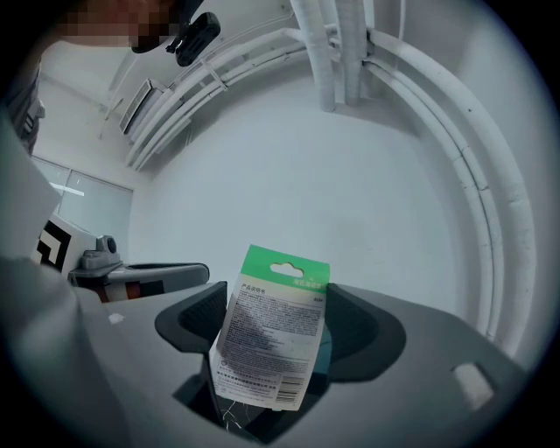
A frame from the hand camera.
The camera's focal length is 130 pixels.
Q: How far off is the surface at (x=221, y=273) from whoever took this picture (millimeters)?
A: 825 mm
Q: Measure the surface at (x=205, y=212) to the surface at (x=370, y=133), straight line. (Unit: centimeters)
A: 129.3 cm
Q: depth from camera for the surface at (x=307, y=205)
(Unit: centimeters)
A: 70.2 cm
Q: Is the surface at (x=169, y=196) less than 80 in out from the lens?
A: yep
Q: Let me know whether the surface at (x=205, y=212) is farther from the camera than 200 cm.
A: nope
